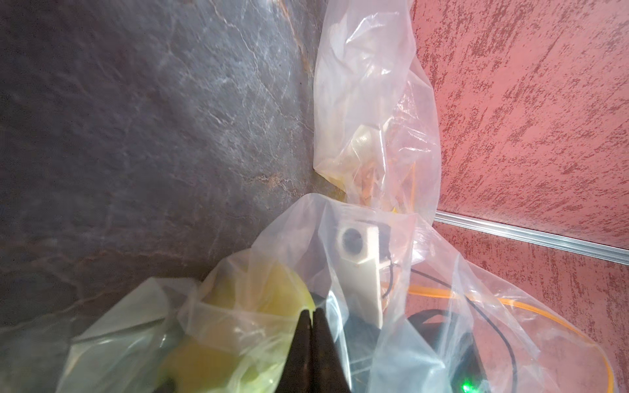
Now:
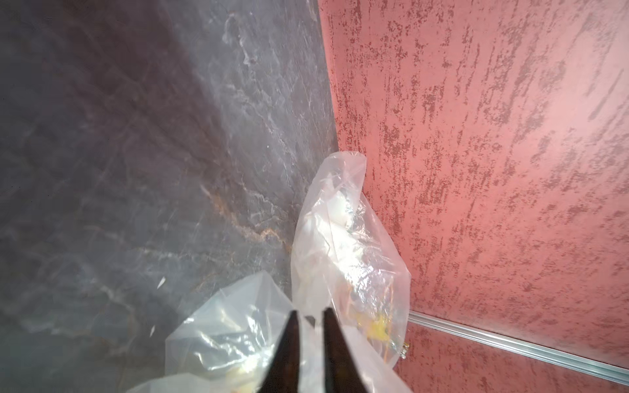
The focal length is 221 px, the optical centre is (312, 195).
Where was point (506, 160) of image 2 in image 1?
out of view
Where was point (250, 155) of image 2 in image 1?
out of view
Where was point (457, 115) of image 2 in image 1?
out of view
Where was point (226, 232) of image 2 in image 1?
out of view
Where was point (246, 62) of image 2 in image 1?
out of view
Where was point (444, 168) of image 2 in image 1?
out of view
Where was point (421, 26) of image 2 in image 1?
out of view
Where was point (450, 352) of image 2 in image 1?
[454, 241]
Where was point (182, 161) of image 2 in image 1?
out of view
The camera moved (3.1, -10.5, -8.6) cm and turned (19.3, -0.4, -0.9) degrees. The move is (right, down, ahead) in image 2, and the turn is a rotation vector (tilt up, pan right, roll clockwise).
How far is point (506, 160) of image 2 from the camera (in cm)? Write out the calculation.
Same point in image 1: out of view, so can't triangulate
Depth by eye ~ 39.8 cm
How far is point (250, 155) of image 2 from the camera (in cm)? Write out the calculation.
Same point in image 1: out of view, so can't triangulate
Depth by eye ~ 21.5 cm
